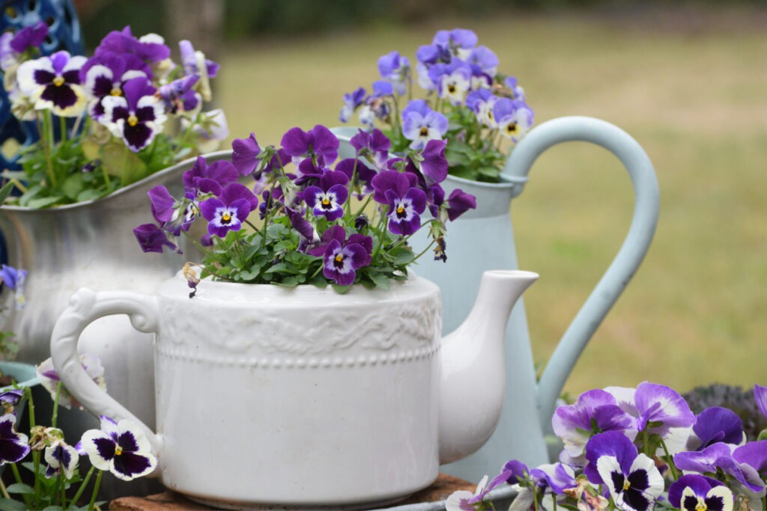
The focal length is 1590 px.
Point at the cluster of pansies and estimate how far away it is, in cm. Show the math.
Pixel: (309, 210)
Edges: (134, 230), (473, 198)
Size in pixels = √((473 − 134)² + (230 − 198)²) = 341 px
Actual size ≈ 17.3 cm
Depth = focal length × actual size ÷ size in pixels = 1590 × 17.3 ÷ 341 = 80.7 cm
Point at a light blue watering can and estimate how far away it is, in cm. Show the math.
Pixel: (499, 251)
Edges: (492, 472), (572, 117)
Size in pixels = √((572 − 492)² + (472 − 117)²) = 364 px
Actual size ≈ 21.6 cm
Depth = focal length × actual size ÷ size in pixels = 1590 × 21.6 ÷ 364 = 94.4 cm
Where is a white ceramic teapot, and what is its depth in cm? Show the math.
Pixel: (308, 385)
Edges: (62, 378), (503, 385)
Size in pixels = √((503 − 62)² + (385 − 378)²) = 441 px
Actual size ≈ 22.3 cm
Depth = focal length × actual size ÷ size in pixels = 1590 × 22.3 ÷ 441 = 80.4 cm
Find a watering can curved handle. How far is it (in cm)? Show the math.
Pixel: (625, 252)
Edges: (549, 429), (598, 119)
Size in pixels = √((598 − 549)² + (429 − 119)²) = 314 px
Actual size ≈ 18.6 cm
Depth = focal length × actual size ÷ size in pixels = 1590 × 18.6 ÷ 314 = 94.2 cm
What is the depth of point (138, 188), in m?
0.897
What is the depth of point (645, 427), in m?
0.801
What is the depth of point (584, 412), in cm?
80.4
